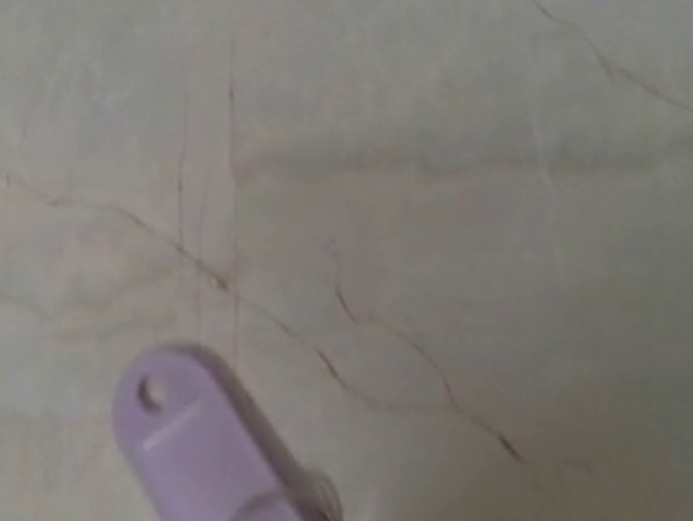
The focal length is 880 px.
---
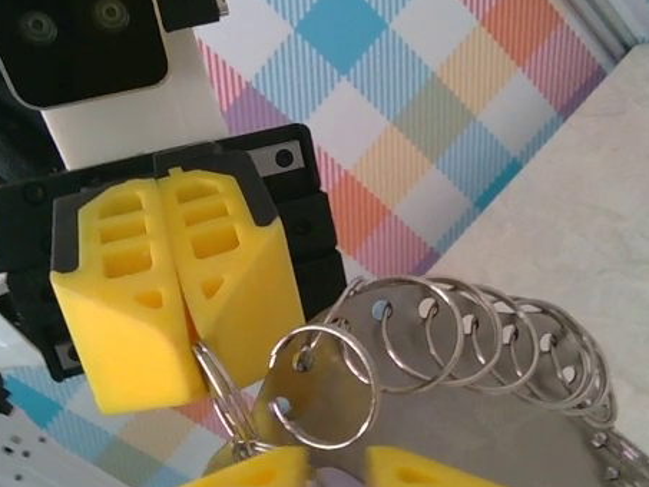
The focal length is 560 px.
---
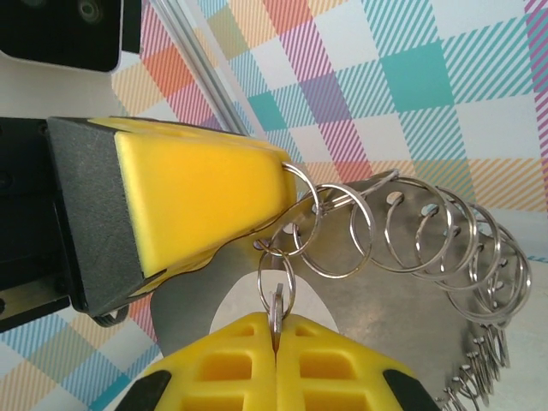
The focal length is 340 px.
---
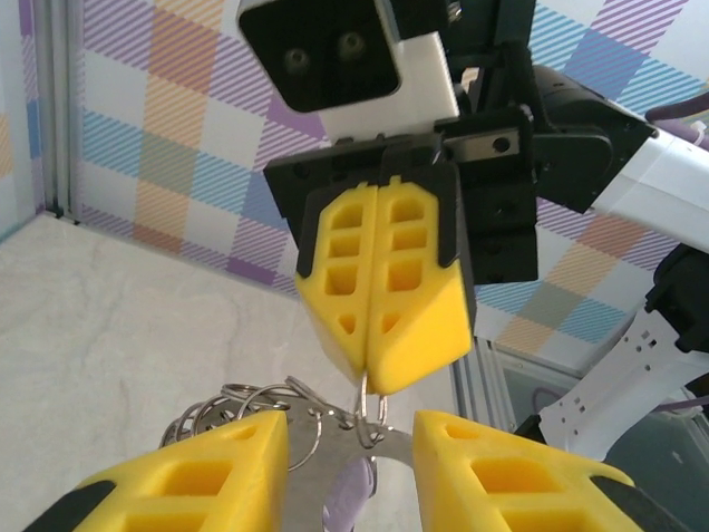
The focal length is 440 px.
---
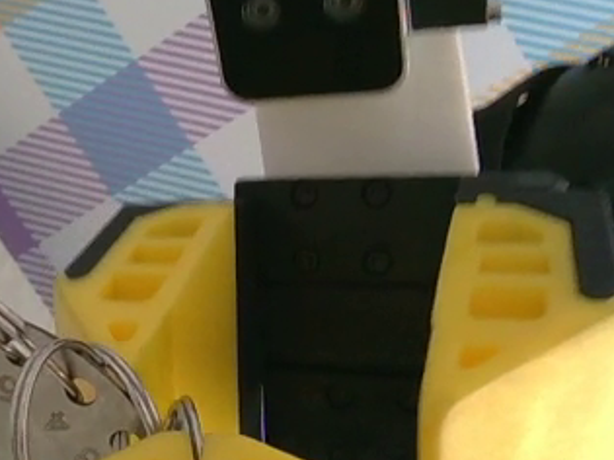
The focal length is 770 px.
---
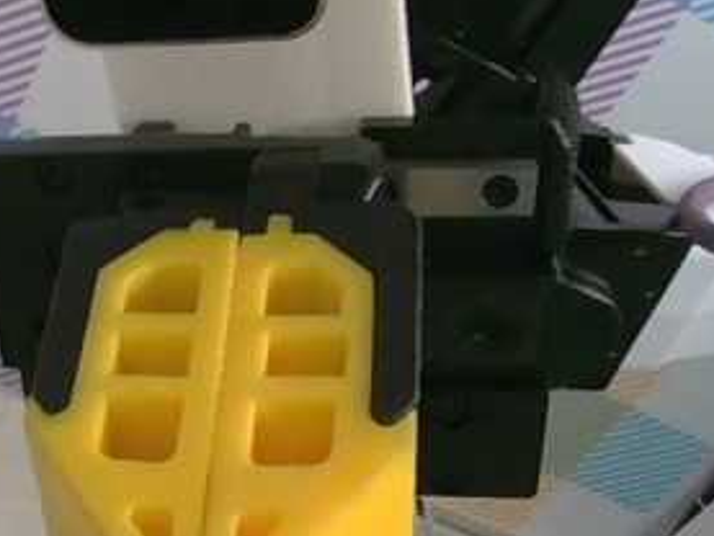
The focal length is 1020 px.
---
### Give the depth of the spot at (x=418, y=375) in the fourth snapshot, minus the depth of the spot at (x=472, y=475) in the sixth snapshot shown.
-2.7 inches

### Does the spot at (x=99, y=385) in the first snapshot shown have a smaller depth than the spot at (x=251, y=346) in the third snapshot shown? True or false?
false

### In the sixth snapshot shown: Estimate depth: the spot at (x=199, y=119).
7.1 inches

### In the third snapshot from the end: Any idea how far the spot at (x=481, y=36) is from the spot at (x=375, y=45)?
3.7 inches

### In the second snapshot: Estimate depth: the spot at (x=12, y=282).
6.4 inches

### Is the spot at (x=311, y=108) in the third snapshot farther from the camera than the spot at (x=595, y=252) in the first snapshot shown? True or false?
true

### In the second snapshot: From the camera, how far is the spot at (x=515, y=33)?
30.1 inches

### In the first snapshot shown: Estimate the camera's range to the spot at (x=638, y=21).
4.8 inches

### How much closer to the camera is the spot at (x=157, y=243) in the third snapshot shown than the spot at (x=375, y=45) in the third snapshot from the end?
2.2 inches

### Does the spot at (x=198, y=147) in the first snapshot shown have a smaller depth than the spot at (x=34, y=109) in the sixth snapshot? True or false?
true

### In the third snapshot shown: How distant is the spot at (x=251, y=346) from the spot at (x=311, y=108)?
24.3 inches

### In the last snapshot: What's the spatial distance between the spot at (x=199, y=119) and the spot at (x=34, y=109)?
21.0 inches

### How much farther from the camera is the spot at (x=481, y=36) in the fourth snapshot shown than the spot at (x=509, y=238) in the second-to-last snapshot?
2.3 inches

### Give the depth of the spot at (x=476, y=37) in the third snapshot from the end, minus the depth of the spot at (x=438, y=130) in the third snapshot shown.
-11.6 inches

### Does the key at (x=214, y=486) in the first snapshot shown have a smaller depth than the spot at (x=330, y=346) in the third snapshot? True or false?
false

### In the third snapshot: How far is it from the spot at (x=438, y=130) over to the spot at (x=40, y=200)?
20.3 inches

